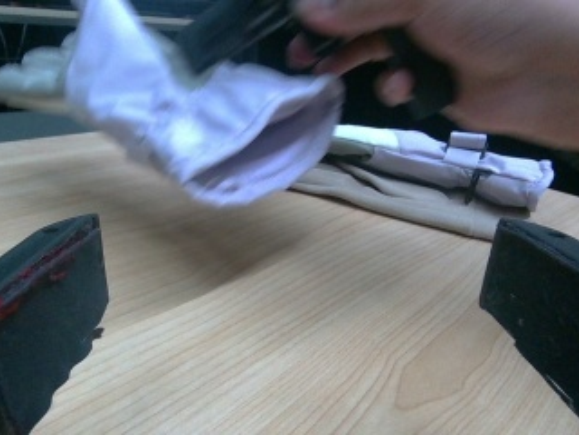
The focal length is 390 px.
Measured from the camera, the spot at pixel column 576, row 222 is 35.9 centimeters away.
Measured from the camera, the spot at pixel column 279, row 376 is 17.0 centimeters away.
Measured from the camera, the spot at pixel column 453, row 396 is 17.1 centimeters away.
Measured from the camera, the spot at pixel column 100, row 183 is 33.6 centimeters away.
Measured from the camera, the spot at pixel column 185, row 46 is 21.4 centimeters away.
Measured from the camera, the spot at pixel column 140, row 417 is 14.3 centimeters away.
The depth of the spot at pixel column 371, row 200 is 33.9 centimeters.
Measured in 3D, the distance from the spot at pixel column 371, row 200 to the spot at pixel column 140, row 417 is 24.9 centimeters.
